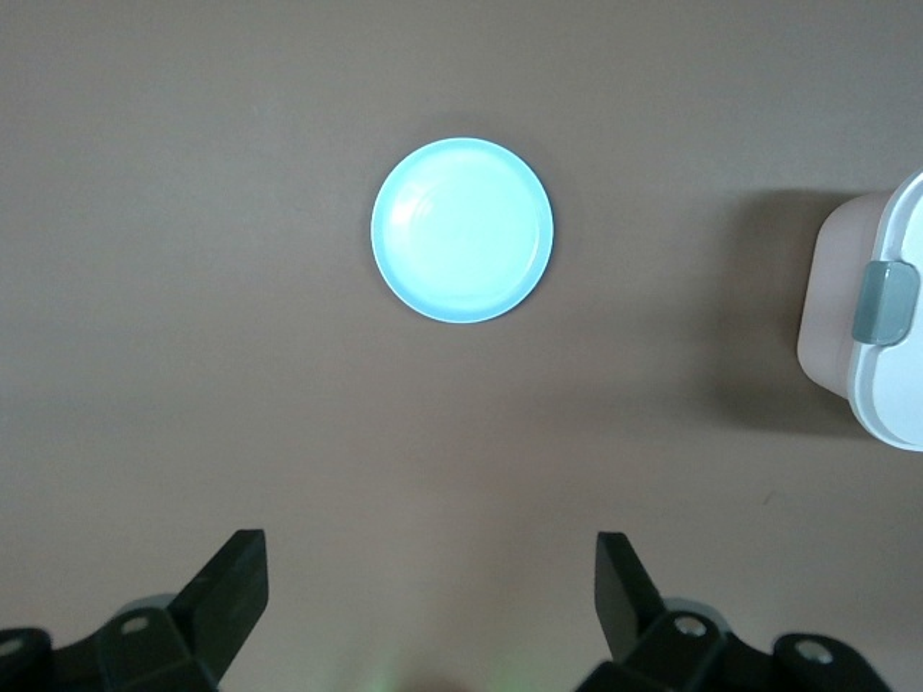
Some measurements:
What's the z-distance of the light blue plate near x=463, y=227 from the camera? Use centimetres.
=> 57.8 cm.
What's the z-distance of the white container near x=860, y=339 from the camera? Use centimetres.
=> 44.3 cm.
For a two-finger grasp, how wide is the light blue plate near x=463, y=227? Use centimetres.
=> 18.5 cm.
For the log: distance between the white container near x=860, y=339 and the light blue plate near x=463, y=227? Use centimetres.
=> 36.5 cm.
